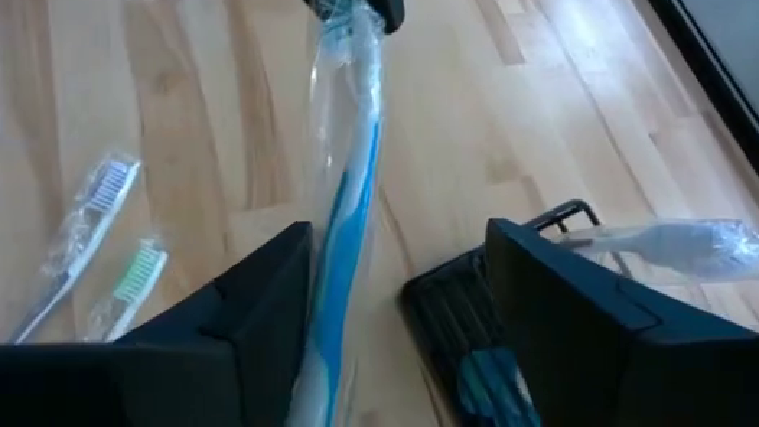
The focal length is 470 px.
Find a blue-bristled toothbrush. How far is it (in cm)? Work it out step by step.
Position in the image: (85, 225)
Opposite edges: (57, 242), (90, 260)
Span in pixels = √((90 − 57)² + (260 − 242)²) = 38 px
Actual span ≈ 2.0 cm
Distance = focal length × actual span / span in pixels = 470 × 2.0 / 38 = 24.7 cm
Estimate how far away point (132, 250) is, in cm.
25.9
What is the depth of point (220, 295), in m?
0.07
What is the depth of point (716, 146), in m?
0.41
